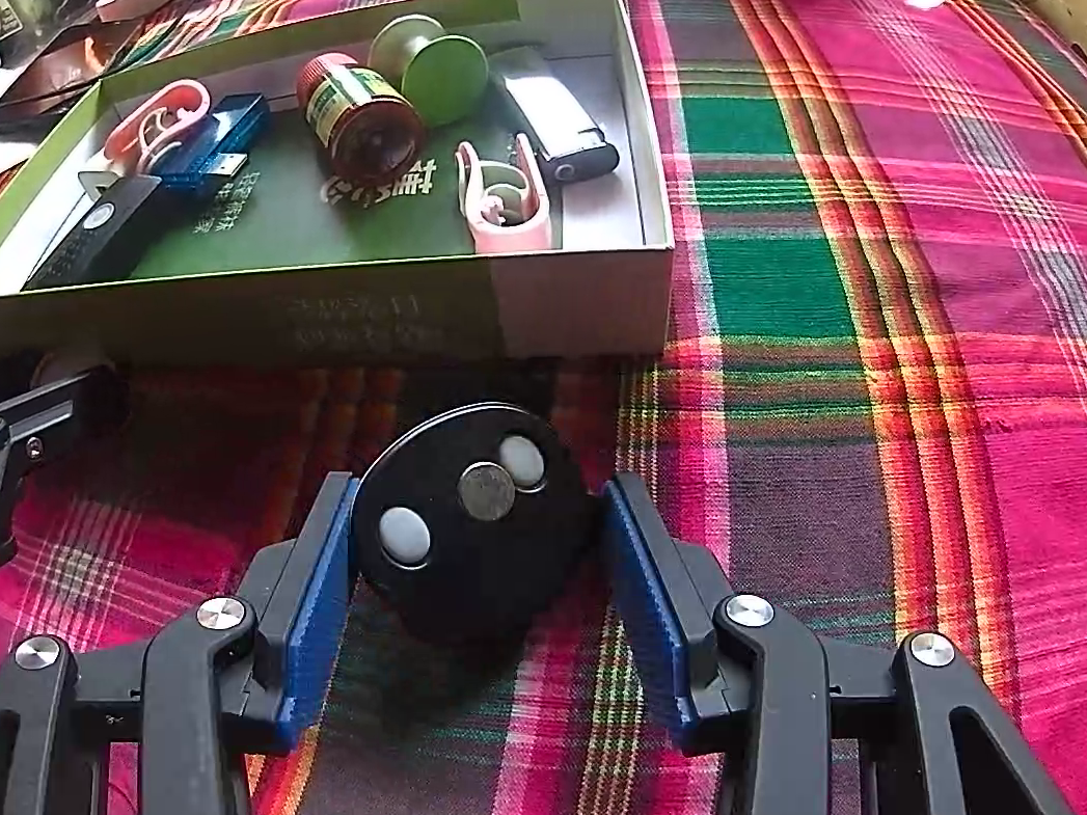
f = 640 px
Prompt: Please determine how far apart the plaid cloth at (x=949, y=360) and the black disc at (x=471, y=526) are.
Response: Roughly 13 centimetres.

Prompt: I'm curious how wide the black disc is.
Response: Best guess: 4 centimetres.

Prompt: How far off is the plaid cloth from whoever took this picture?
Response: It's 13 centimetres away.

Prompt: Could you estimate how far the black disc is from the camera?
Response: Approximately 11 centimetres.

